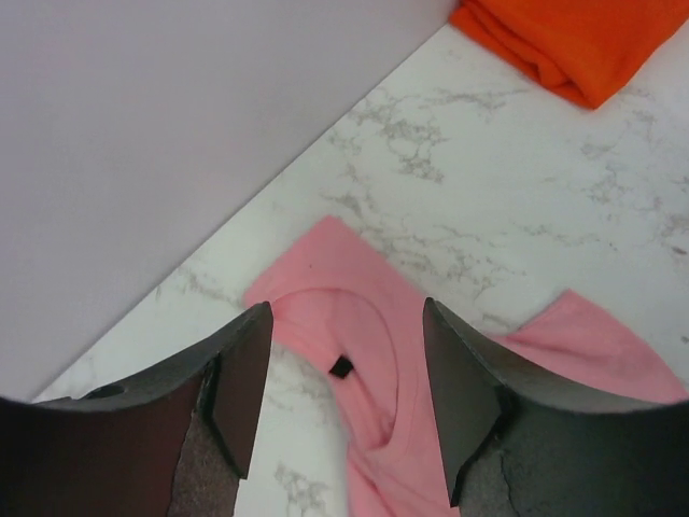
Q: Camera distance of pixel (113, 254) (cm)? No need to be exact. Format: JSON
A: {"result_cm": 37}
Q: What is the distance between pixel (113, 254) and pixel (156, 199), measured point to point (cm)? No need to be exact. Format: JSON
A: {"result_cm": 6}
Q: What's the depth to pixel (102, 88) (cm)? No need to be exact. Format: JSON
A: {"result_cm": 27}
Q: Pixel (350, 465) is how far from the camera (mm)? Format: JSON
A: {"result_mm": 349}
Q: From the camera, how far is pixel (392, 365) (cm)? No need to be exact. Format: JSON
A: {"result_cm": 35}
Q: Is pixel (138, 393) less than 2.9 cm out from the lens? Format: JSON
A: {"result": false}
